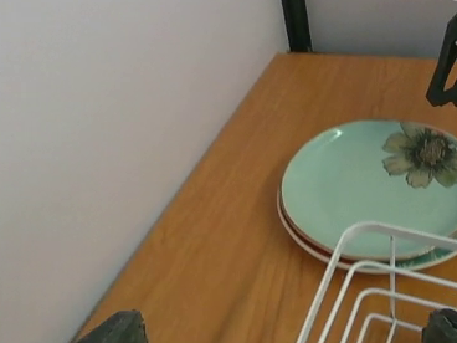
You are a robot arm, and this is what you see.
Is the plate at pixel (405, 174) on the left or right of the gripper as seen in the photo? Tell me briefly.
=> Relative to my fingers, the plate at pixel (405, 174) is on my right.
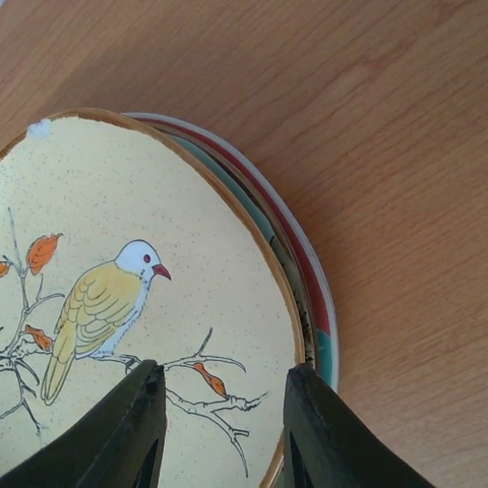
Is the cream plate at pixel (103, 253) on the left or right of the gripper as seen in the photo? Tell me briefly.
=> Relative to my fingers, the cream plate at pixel (103, 253) is on my left.
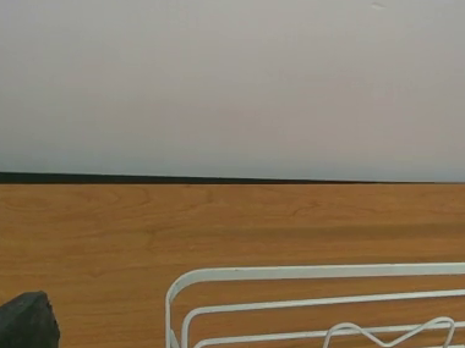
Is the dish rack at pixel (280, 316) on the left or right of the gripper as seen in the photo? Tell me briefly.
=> Relative to my fingers, the dish rack at pixel (280, 316) is on my right.
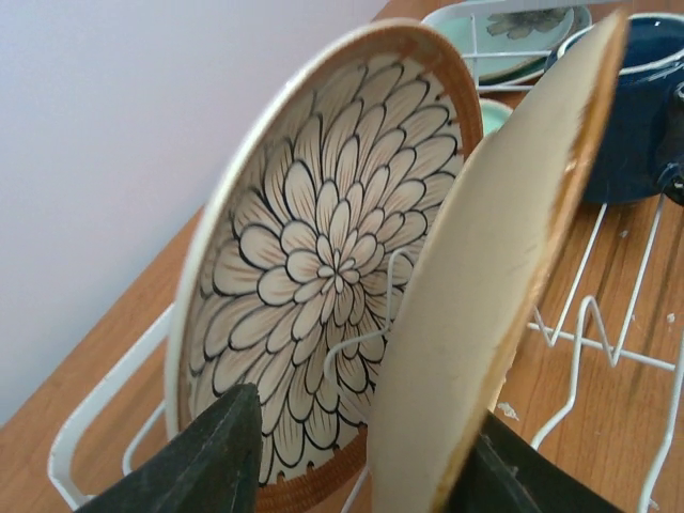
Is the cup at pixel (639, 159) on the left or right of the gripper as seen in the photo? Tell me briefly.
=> Relative to my fingers, the cup at pixel (639, 159) is on my right.
